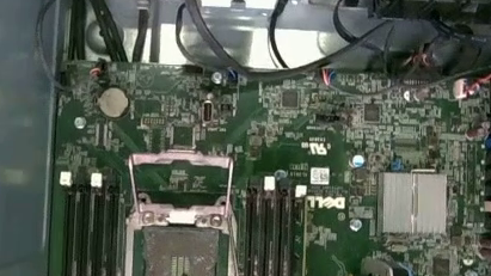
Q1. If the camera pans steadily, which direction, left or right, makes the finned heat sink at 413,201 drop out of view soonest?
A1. left

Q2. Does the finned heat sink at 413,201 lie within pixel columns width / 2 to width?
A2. yes

